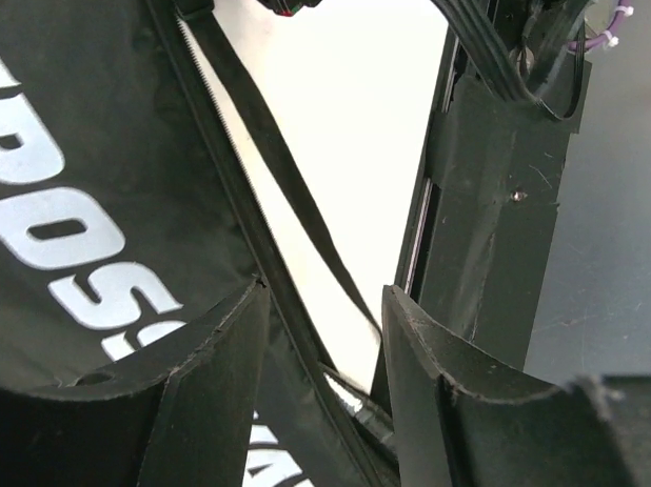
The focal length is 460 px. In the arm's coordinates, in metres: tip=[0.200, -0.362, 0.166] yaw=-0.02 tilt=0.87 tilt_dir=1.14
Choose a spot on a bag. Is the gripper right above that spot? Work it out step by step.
Bag: pixel (81, 229)
Spot straight below the gripper: (237, 246)
Gap right in the picture ≈ -0.078 m
Gap up in the picture ≈ 0.011 m
Picture right, in the arm's axes = (cos(yaw), sin(yaw)) = (cos(-0.02), sin(-0.02)) = (1.000, -0.020)
Picture up, in the arm's axes = (-sin(yaw), cos(yaw)) = (0.020, 1.000)
Move = gap right × picture right + gap up × picture up = -0.078 × (1.000, -0.020) + 0.011 × (0.020, 1.000) = (-0.078, 0.013) m
New position = tip + move = (0.200, -0.362) + (-0.078, 0.013) = (0.122, -0.349) m
Length of the move = √((-0.078)² + 0.013²) = 0.079 m
Lined up (within 0.02 m)? 0.079 ≥ 0.02, so no
